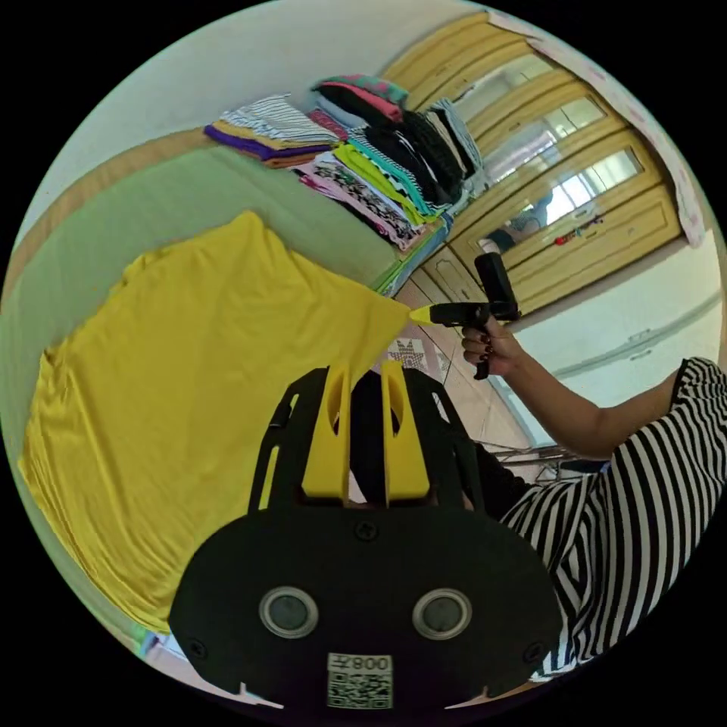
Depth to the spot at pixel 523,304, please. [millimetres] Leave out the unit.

1319

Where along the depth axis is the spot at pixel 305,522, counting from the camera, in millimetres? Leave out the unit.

48

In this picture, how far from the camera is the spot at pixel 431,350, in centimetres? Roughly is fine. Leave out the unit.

163

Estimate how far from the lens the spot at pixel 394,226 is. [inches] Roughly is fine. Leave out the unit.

26

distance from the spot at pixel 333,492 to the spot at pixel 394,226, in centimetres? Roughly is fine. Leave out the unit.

81

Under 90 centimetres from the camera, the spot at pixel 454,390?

nope

